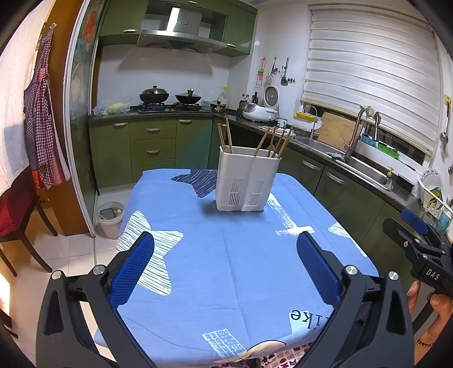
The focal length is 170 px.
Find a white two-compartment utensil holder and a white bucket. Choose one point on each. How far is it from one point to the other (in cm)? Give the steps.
White two-compartment utensil holder: pixel (246, 177), depth ~ 40.7 cm
White bucket: pixel (110, 226), depth ~ 101.6 cm
Gap across the image ~ 91.2 cm
Depth gap = 101.6 - 40.7 = 60.9 cm
Total distance = sqrt(gap across the image**2 + depth gap**2) = sqrt(91.2**2 + 60.9**2) = 109.7 cm
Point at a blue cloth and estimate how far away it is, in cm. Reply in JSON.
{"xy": [238, 289], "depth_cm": 26.0}
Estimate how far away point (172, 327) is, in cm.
18.1
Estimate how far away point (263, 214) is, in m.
0.461
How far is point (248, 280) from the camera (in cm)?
27.8
